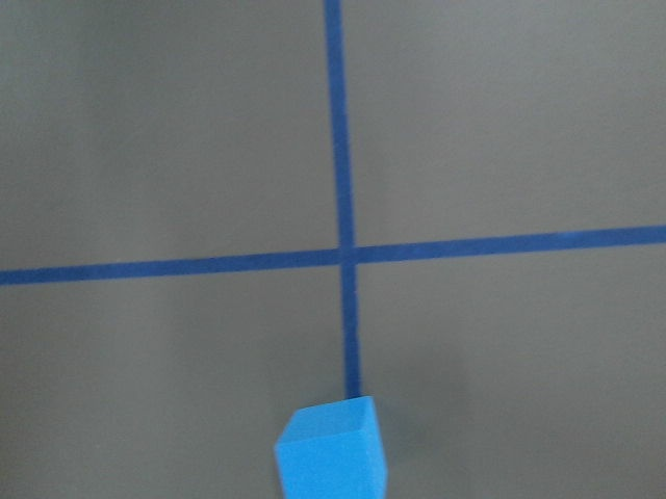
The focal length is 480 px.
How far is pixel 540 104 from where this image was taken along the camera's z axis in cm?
26.9

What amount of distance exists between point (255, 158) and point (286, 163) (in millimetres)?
20

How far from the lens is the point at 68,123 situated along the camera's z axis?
307 mm

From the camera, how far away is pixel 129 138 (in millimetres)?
302

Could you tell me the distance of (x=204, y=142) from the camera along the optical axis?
0.296 metres

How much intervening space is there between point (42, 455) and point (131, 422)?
0.072 meters

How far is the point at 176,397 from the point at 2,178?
185 millimetres

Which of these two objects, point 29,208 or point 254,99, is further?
point 29,208

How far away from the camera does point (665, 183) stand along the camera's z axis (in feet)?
0.863

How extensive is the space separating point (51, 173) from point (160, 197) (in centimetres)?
7.7

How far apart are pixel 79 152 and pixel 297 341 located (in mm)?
184

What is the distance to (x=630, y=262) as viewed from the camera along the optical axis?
268 mm

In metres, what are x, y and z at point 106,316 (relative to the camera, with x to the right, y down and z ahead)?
(-0.147, 0.045, 0.312)

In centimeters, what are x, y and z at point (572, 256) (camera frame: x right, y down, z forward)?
(13.6, 0.5, 27.2)

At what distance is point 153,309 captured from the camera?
0.307m

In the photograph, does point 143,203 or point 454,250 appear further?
point 143,203

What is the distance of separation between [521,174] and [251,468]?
244mm

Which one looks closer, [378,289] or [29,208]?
[378,289]

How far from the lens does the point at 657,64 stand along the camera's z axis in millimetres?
259

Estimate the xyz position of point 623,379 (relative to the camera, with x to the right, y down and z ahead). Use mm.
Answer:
(165, 75, 272)

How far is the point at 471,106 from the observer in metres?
0.274
